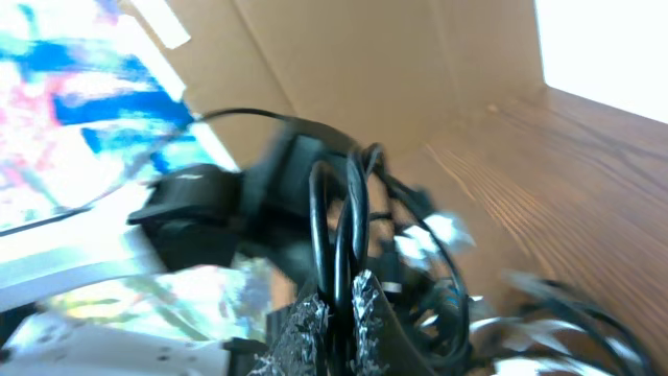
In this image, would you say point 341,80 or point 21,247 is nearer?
point 21,247

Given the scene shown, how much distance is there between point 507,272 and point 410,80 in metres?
0.523

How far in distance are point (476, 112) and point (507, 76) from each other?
0.362ft

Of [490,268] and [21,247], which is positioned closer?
[21,247]

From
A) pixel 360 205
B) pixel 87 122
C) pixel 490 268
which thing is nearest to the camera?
pixel 360 205

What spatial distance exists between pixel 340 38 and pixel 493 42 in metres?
0.368

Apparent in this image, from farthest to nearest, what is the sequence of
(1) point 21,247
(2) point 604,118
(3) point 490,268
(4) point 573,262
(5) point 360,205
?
(2) point 604,118 > (3) point 490,268 > (4) point 573,262 > (1) point 21,247 > (5) point 360,205

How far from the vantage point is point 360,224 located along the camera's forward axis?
0.101 m

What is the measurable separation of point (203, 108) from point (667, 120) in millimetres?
941

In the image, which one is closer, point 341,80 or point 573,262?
point 573,262

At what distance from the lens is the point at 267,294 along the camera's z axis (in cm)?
71.0

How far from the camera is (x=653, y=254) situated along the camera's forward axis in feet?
1.426

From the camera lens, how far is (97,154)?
75.1 cm

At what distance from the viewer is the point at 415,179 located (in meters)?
0.789

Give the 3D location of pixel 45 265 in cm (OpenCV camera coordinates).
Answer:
(-19.3, 5.3, 22.6)

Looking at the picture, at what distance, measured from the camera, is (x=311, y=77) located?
0.829 metres

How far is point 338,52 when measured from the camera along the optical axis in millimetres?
803

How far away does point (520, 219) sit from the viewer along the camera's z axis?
0.568 meters

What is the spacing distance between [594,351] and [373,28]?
2.329 ft

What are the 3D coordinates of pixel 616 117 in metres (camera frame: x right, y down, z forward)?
(0.557, -0.135, 0.654)

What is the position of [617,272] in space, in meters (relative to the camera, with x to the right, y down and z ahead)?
(0.373, 0.111, 0.437)

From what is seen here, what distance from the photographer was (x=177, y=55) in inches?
30.29

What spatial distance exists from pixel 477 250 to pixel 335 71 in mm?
522
